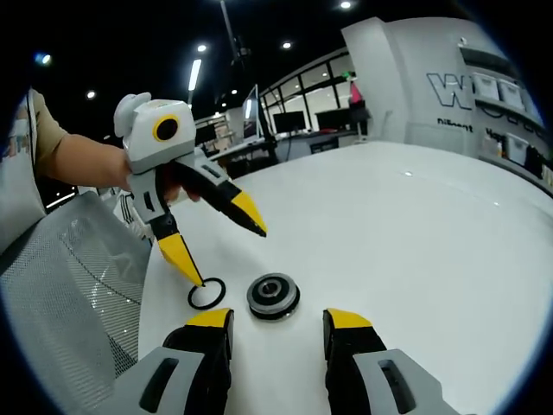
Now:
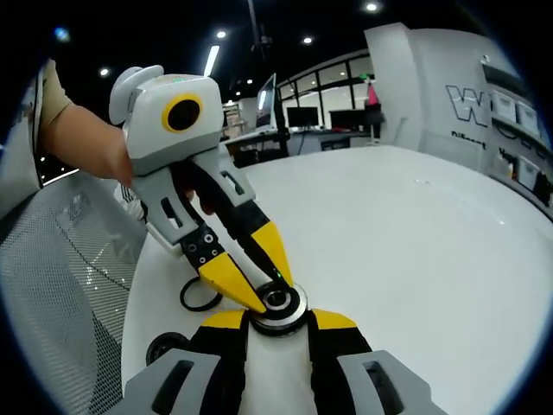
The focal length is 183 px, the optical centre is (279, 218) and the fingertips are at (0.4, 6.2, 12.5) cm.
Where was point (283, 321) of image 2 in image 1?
[276, 306]
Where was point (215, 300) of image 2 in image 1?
[219, 298]
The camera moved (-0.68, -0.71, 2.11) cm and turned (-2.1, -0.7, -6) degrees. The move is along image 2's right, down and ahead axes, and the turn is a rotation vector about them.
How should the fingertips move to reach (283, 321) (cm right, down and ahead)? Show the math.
In image 1: (276, 306)
Lens distortion: too large to triangulate
Estimated depth ≈ 10.4 cm
Right of the camera ≈ 0.3 cm
Down from the camera ≈ 6.6 cm
From the fingertips = (right, down, depth) − fingertips = (0.3, 6.6, 10.4) − (0.4, 6.2, 12.5) = (-0.1, 0.4, -2.1) cm
Is that point where the fingertips would close? yes
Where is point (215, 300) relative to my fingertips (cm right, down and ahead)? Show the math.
In image 1: (219, 298)
Lens distortion: too large to triangulate
Estimated depth ≈ 14.1 cm
Right of the camera ≈ -5.5 cm
Down from the camera ≈ 7.1 cm
From the fingertips = (right, down, depth) − fingertips = (-5.5, 7.1, 14.1) − (0.4, 6.2, 12.5) = (-5.9, 0.9, 1.6) cm
Is that point where the fingertips would close? no
